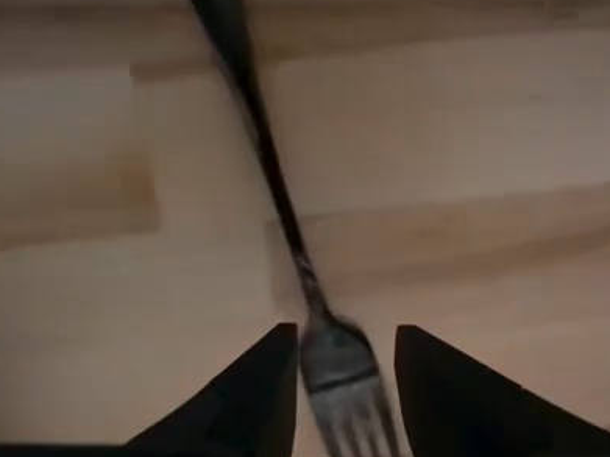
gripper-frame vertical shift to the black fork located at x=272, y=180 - up by 0.03 m
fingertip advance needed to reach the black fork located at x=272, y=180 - 0.05 m
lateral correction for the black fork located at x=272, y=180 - left
